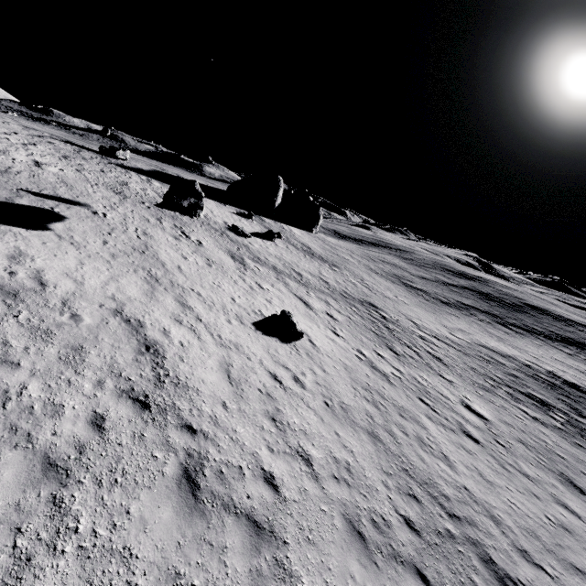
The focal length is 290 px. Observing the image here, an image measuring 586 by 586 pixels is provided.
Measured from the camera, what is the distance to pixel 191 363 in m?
9.53

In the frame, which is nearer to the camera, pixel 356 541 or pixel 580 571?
pixel 356 541

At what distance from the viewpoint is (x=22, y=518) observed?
4.57 meters

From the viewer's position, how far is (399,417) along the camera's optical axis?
12508 millimetres

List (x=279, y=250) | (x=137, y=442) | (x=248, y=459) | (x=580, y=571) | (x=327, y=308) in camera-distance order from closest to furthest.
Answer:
(x=137, y=442) < (x=248, y=459) < (x=580, y=571) < (x=327, y=308) < (x=279, y=250)

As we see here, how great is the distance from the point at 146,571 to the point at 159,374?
4555mm

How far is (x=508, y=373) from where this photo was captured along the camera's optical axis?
24.6 m

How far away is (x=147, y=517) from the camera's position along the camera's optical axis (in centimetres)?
536

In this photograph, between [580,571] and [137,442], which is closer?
[137,442]

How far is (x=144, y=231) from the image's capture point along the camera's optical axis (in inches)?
707

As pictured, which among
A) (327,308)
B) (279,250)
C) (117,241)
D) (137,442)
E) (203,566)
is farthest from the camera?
(279,250)

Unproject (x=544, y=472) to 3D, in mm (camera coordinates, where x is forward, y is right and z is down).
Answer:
(13211, 11333, 8112)

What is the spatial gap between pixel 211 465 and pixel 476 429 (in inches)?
532

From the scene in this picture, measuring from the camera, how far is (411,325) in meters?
27.8

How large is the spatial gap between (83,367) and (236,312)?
7406mm

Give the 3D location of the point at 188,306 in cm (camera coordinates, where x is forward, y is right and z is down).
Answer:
(1262, -451, 57)

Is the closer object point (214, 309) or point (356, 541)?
point (356, 541)

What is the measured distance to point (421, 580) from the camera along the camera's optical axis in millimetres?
6703

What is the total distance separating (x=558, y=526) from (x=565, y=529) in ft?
0.72

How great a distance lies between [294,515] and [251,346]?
647 cm

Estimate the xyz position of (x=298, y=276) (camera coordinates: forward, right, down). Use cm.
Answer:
(2664, 54, -154)

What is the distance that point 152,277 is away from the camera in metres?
13.3

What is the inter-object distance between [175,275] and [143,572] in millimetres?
11845
